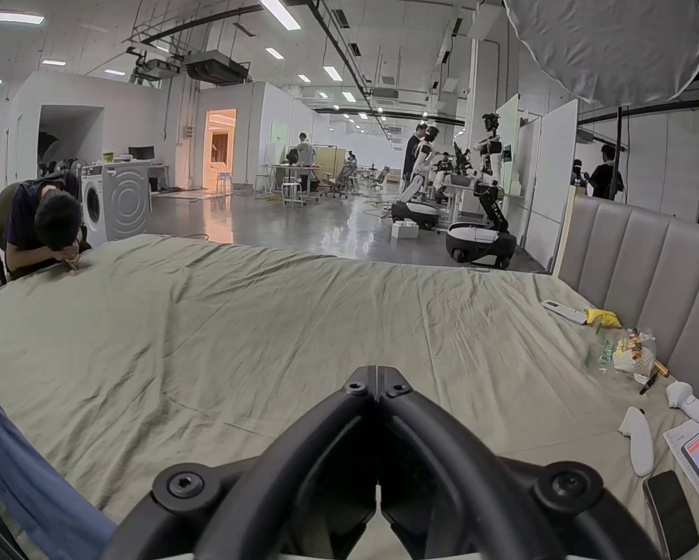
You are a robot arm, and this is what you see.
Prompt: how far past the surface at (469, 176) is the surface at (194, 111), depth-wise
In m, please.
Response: 3.79 metres

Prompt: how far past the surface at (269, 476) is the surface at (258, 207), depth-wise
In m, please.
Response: 5.04 metres

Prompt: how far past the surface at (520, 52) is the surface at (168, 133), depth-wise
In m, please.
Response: 1.66 metres

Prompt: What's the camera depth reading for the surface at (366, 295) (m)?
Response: 0.76 metres

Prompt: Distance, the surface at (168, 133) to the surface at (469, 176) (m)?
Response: 7.50 metres

